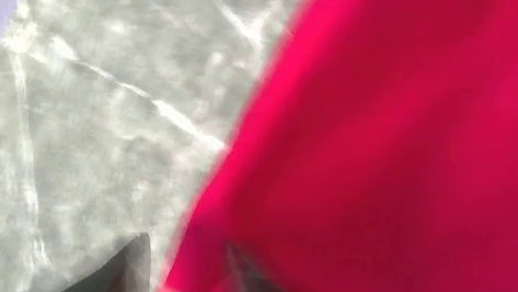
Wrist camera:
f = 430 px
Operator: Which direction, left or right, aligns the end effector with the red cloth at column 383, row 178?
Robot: right
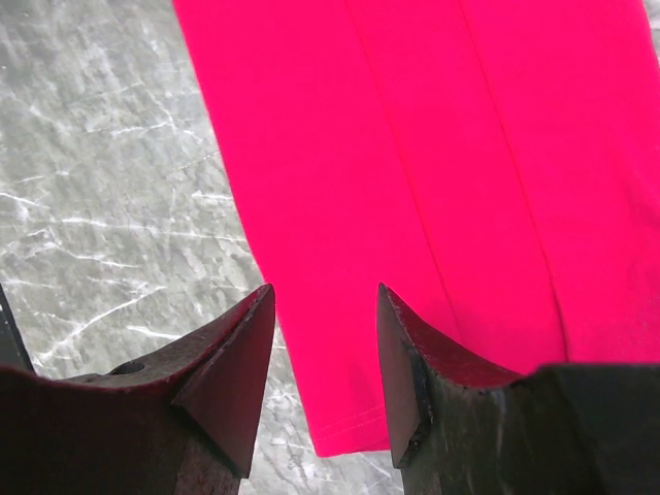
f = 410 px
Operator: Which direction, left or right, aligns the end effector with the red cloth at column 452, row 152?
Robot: right
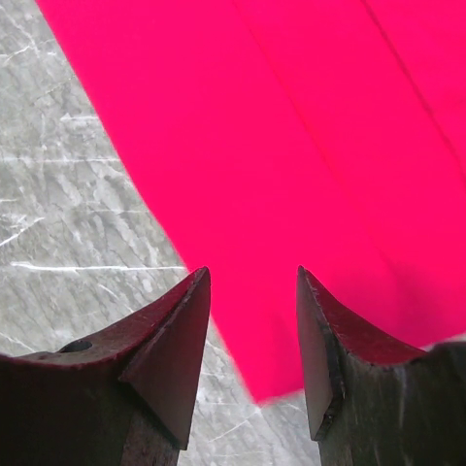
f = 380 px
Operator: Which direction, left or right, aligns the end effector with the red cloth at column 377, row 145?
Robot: right
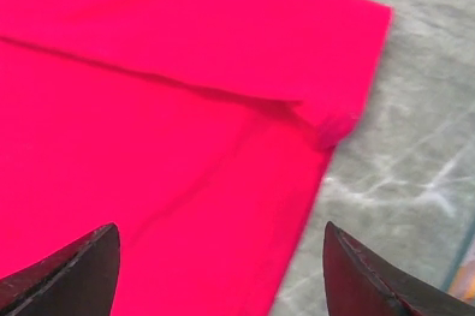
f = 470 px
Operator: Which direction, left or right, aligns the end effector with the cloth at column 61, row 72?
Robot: left
